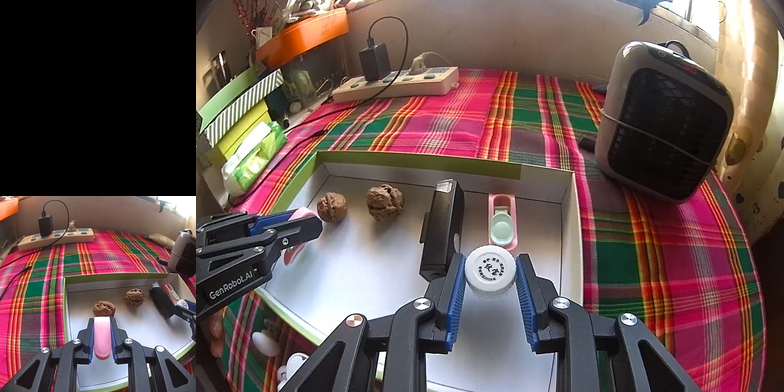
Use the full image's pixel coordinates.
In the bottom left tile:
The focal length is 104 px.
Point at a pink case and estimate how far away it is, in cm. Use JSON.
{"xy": [102, 337], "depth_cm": 9.8}
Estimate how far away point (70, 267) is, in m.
0.205
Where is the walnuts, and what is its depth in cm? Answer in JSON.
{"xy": [104, 309], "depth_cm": 12.9}
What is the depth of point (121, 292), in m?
0.178
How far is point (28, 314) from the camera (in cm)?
13.3
